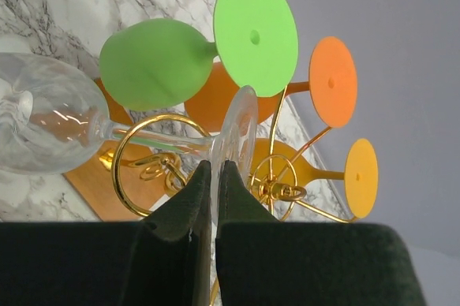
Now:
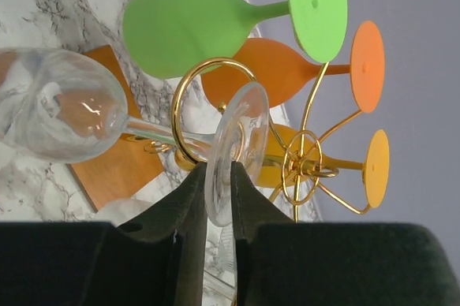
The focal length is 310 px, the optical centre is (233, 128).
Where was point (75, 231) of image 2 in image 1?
on the gripper
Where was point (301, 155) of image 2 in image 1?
[271, 179]
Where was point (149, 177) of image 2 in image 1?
[158, 195]
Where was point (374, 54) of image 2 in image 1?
[341, 67]
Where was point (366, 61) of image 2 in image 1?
[332, 76]
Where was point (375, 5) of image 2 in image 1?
out of view
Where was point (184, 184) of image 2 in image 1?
on the gripper
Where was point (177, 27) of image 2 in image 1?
[140, 70]
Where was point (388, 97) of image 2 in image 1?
[394, 86]
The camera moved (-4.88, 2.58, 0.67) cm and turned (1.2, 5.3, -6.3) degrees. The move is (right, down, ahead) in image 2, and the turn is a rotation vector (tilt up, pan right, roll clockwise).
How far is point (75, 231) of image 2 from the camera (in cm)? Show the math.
In image 1: it moves with the camera, so can't triangulate
Depth by eye ≈ 3.3 cm
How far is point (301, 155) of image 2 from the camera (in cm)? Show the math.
In image 1: (271, 179)
Lens distortion: small
With the camera's turn undone = (271, 179) rotated by (-1.2, -5.3, 6.3) degrees = (236, 188)
Parallax in x = 236 - 301 = -65 px
Pixels from centre = 236 - 233 = 3 px
Depth = (focal length * move right - pixels from centre * move ahead) / parallax = (310 * (-4.88) - 3 * 0.67) / (-65) = (-1512.8 - 2.01) / (-65) = -1514.81 / (-65) = 23.3 cm
